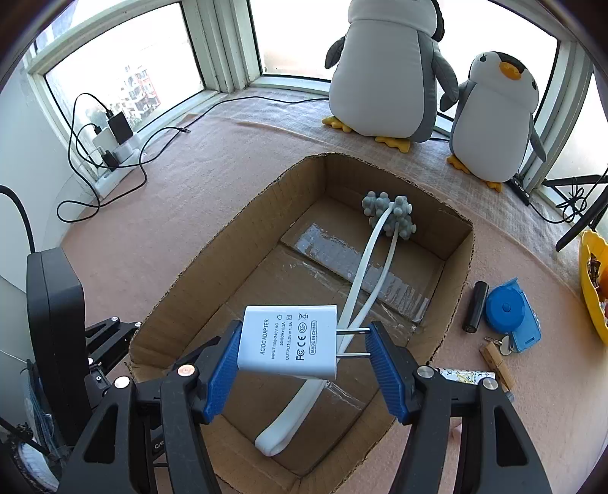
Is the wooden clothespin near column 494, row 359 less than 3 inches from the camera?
no
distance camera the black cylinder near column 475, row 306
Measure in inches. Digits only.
7.0
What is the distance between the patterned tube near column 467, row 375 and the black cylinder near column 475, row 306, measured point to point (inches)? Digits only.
2.6
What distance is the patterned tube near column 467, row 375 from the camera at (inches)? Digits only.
6.0
